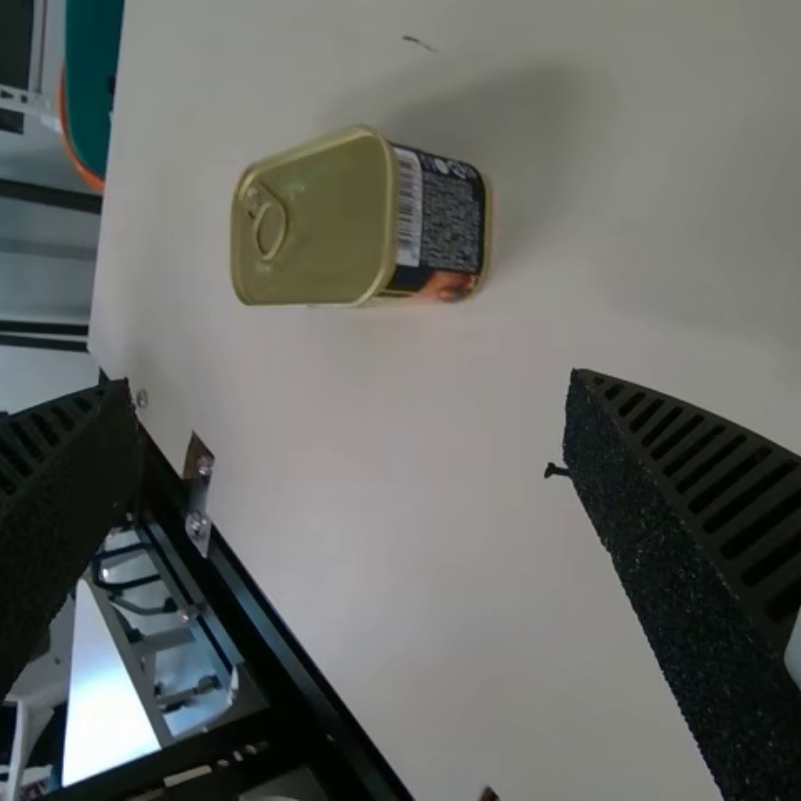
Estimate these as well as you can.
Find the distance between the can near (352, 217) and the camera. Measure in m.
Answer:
Around 0.215 m.
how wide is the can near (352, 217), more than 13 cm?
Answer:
No
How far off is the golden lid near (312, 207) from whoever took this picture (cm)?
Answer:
I'd say 23.2 cm.
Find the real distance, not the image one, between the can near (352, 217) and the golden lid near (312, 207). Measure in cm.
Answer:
The distance is about 2.5 cm.
